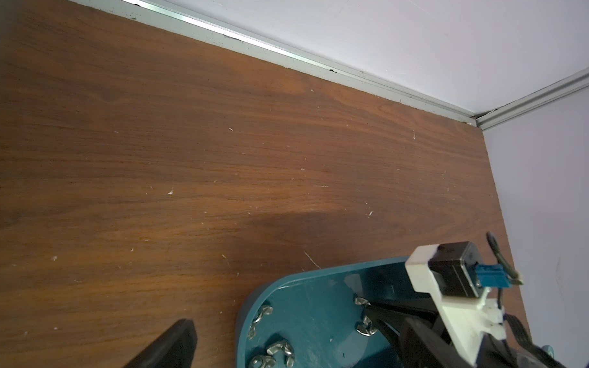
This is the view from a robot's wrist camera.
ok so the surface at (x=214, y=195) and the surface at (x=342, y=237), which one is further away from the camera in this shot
surface at (x=342, y=237)

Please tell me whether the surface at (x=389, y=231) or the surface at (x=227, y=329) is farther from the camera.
surface at (x=389, y=231)

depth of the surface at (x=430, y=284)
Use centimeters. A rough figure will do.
17

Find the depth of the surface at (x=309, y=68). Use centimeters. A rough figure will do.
35

